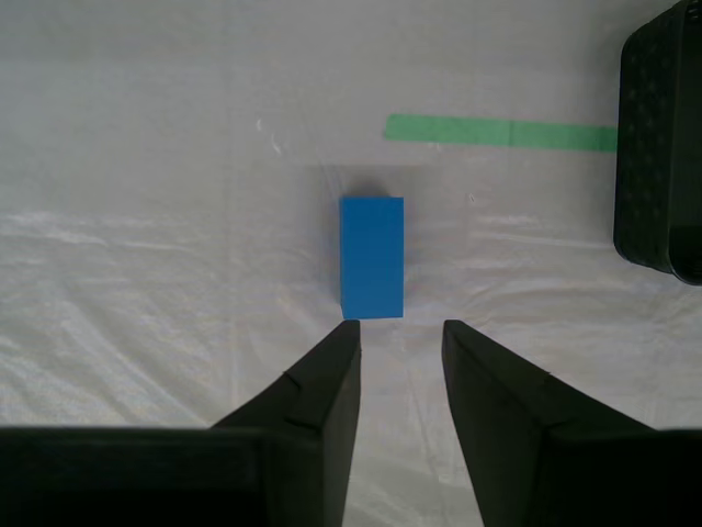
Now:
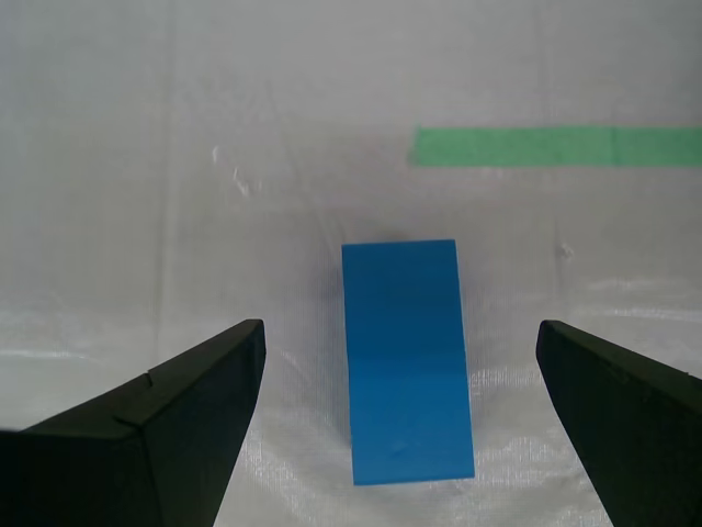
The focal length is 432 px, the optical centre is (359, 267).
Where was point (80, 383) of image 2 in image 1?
[183, 264]
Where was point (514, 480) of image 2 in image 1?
[426, 322]
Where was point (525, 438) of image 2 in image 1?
[434, 302]
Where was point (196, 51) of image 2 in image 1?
[242, 44]
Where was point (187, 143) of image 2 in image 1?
[239, 114]
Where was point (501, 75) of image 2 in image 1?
[447, 77]
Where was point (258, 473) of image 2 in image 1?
[287, 315]
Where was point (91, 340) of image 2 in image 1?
[187, 240]
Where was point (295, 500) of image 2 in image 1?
[308, 329]
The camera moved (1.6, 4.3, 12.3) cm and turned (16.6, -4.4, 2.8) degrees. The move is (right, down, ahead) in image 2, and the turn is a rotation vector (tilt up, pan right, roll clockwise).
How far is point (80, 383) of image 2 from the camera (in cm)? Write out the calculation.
Same point in image 1: (183, 264)
Lens distortion: small
With the camera's turn undone = (183, 264) rotated by (-16.6, 4.4, -2.8) degrees = (217, 399)
Shift in x = 217 - 80 = 137 px
Pixels from centre = 217 - 359 = -142 px
Depth = (focal length × move right - pixels from centre × move ahead) / shift = (432 × 1.6 - (-142) × 12.3) / 137 = (691.2 - (-1746.6)) / 137 = 2437.8 / 137 = 17.8 cm
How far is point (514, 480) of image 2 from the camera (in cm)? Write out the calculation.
Same point in image 1: (426, 322)
Lens distortion: small
With the camera's turn undone = (426, 322) rotated by (-16.6, 4.4, -2.8) degrees = (474, 455)
Shift in x = 474 - 514 = -40 px
Pixels from centre = 474 - 359 = 115 px
Depth = (focal length × move right - pixels from centre × move ahead) / shift = (432 × 1.6 - 115 × 12.3) / (-40) = (691.2 - 1414.5) / (-40) = -723.3 / (-40) = 18.1 cm
